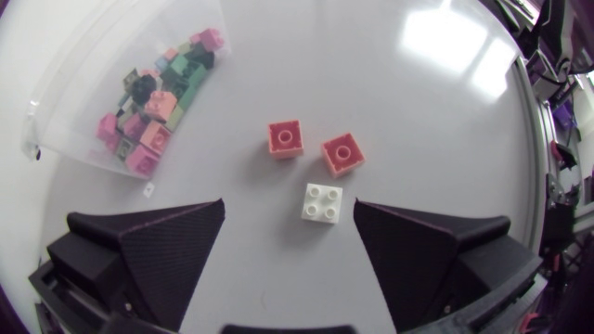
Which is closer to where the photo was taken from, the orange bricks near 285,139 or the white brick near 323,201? the white brick
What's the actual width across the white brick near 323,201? 0.031 meters
